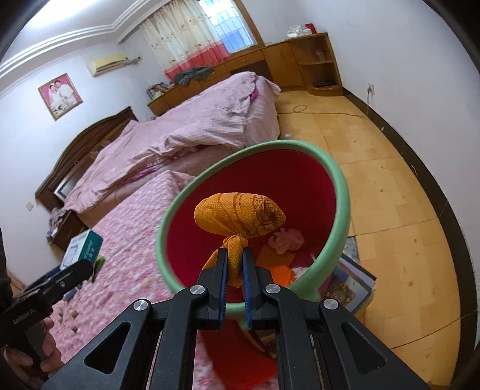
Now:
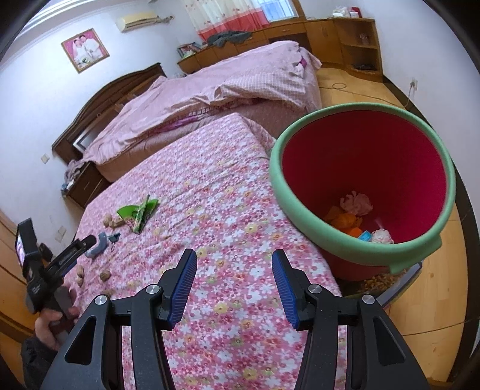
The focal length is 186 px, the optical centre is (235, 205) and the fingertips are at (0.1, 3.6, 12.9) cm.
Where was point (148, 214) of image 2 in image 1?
[98, 268]
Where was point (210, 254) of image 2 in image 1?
[124, 300]
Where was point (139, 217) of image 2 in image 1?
[93, 269]
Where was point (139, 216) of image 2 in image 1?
[93, 269]
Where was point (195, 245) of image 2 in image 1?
[118, 293]
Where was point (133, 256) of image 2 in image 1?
[89, 299]
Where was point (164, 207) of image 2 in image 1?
[107, 263]
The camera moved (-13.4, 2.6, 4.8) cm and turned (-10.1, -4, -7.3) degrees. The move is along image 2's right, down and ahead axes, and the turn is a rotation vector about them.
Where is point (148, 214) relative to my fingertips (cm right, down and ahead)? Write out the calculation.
Same point in image 1: (98, 268)
Lens distortion: too large to triangulate
Depth ≈ 28.0 cm
Right of the camera ≈ -14.2 cm
Down from the camera ≈ 1.5 cm
From the fingertips = (right, down, depth) − fingertips = (-14.2, 1.5, 28.0) − (0.1, 3.6, 12.9) = (-14.3, -2.1, 15.1) cm
Between the fingers? no
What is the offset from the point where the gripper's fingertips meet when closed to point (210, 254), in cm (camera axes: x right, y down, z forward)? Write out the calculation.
Same point in image 1: (124, 300)
Lens distortion: too large to triangulate
Depth ≈ 19.3 cm
Right of the camera ≈ -2.7 cm
Down from the camera ≈ 5.3 cm
From the fingertips = (right, down, depth) − fingertips = (-2.7, 5.3, 19.3) − (0.1, 3.6, 12.9) = (-2.8, 1.7, 6.4) cm
Between the fingers? no
